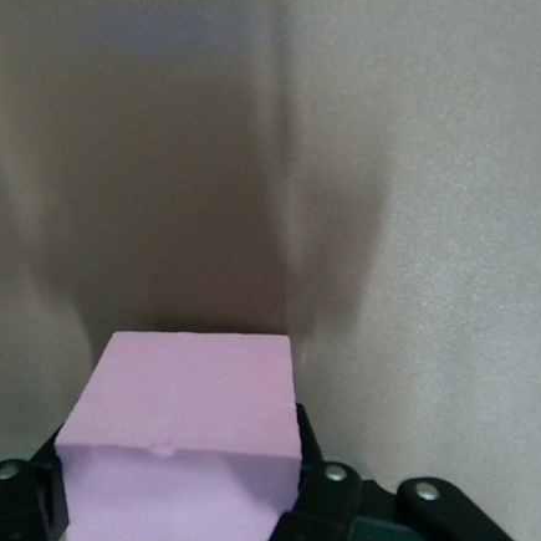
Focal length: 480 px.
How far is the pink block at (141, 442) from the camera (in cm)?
11.3
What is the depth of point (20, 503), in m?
0.096
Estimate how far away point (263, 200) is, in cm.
14.9
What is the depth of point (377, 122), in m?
0.135
